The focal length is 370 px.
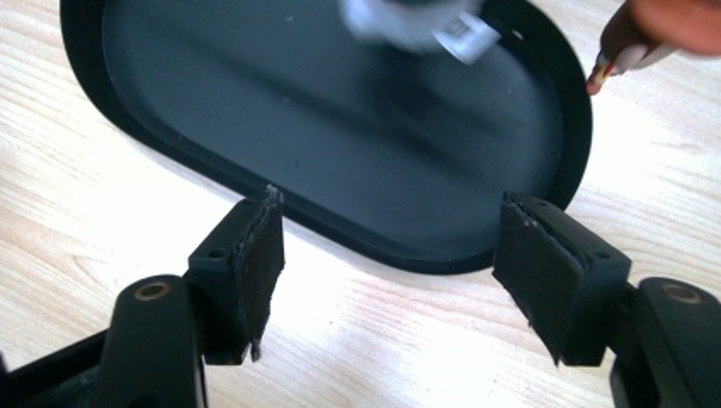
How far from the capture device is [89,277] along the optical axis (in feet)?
0.782

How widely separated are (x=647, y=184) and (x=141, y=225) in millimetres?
307

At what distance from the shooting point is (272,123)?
22.4 cm

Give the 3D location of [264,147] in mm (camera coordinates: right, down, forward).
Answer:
(-58, -35, 225)

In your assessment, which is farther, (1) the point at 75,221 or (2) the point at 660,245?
(1) the point at 75,221

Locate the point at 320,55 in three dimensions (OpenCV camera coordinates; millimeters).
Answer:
(-24, -89, 221)

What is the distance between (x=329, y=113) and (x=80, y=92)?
16.2cm

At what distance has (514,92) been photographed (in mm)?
214

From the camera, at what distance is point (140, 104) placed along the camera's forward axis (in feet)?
0.757

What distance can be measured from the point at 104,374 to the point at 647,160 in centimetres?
26.3

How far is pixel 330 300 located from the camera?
0.228 metres

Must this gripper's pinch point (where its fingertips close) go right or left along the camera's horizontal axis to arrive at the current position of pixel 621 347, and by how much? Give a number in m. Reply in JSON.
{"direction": "right", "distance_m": 0.040}

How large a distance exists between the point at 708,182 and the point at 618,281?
0.691 feet

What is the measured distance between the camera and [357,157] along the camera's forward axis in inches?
8.73

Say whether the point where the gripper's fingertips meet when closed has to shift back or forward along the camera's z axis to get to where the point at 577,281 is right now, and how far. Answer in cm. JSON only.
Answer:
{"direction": "back", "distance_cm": 4.4}

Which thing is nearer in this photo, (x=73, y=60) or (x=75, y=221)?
(x=73, y=60)

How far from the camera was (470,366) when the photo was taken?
8.78 inches

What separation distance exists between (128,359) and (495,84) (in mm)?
218

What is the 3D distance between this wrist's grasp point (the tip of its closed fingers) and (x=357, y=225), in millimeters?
112

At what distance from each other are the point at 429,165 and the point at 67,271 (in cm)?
24.2

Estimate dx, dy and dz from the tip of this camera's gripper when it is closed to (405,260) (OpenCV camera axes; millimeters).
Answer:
(18, 28, 109)

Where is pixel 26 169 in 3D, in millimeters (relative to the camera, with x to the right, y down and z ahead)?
(-217, -22, 239)

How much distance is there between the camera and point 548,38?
19.4 cm

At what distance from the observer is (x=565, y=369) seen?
0.718 ft
